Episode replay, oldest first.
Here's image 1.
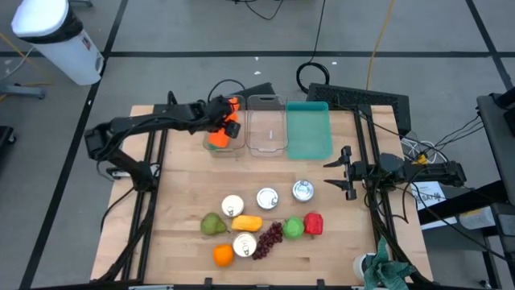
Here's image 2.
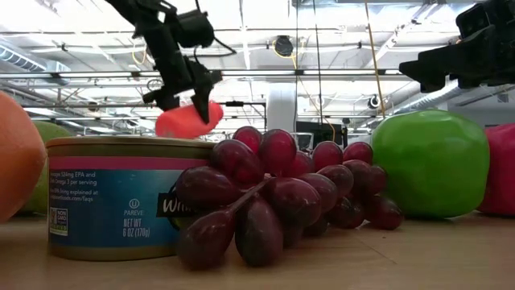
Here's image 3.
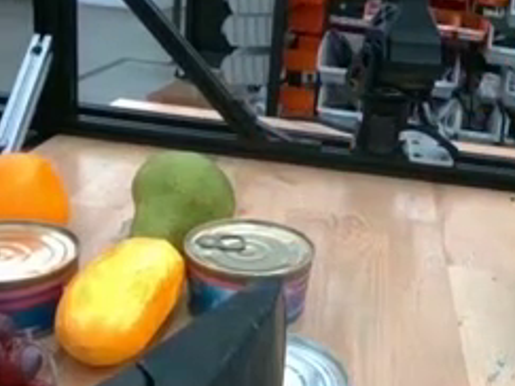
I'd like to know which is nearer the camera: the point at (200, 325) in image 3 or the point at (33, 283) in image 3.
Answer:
point at (200, 325) in image 3
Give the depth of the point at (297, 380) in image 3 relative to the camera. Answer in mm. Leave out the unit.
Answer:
335
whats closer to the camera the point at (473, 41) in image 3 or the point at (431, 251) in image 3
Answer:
point at (431, 251) in image 3
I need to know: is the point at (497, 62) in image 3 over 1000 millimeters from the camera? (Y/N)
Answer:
Y
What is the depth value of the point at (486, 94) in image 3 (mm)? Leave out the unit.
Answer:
2397
